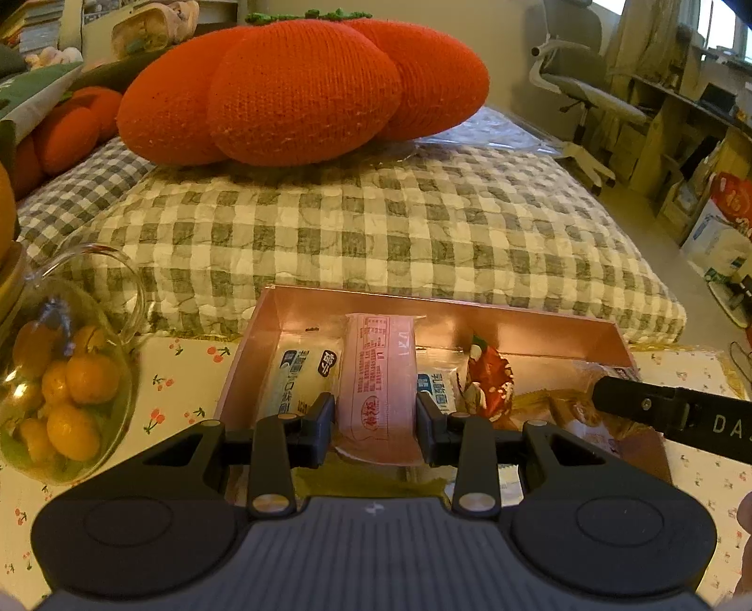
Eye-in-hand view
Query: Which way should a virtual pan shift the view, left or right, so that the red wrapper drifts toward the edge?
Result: Left
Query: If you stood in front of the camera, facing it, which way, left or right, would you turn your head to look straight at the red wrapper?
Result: Left
